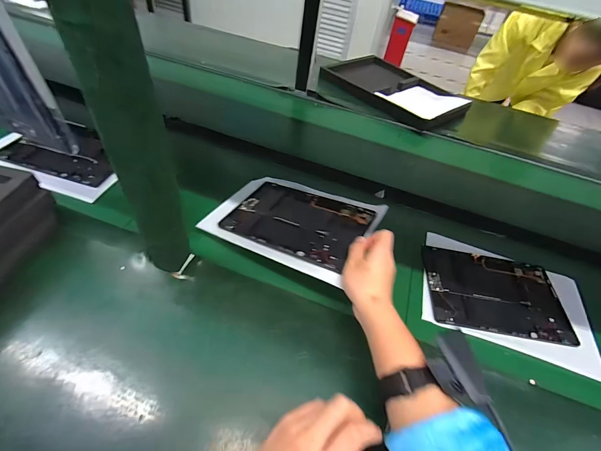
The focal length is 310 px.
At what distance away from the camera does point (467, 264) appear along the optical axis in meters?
0.588

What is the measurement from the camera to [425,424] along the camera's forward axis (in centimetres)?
26.9

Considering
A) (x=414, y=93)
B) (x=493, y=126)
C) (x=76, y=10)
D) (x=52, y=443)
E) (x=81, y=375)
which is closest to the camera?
(x=76, y=10)

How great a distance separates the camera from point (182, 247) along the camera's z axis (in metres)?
0.475

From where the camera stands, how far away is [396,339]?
1.126 feet

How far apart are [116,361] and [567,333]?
2.302ft

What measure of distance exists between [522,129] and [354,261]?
156.2 cm

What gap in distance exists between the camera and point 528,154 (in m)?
1.505

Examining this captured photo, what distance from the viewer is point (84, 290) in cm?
46.1

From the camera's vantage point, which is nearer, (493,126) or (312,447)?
(312,447)

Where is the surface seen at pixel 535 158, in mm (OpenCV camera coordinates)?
(1141, -327, 1490)

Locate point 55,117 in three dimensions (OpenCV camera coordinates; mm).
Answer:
(-303, -133, 378)

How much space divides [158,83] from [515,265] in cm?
103.1

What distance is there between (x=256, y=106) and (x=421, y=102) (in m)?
0.542

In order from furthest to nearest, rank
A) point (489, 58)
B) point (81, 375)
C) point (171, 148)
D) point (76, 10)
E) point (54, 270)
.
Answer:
point (489, 58), point (171, 148), point (54, 270), point (81, 375), point (76, 10)

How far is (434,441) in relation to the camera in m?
0.258

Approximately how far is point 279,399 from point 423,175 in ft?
3.031

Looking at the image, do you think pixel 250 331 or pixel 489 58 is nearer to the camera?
pixel 250 331

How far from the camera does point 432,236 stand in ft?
2.050

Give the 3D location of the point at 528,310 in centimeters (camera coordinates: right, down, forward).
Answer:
(40.3, 15.0, 54.2)

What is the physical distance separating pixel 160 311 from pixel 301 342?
0.692 feet

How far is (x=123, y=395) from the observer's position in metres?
0.379

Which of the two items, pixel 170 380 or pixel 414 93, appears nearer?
pixel 170 380
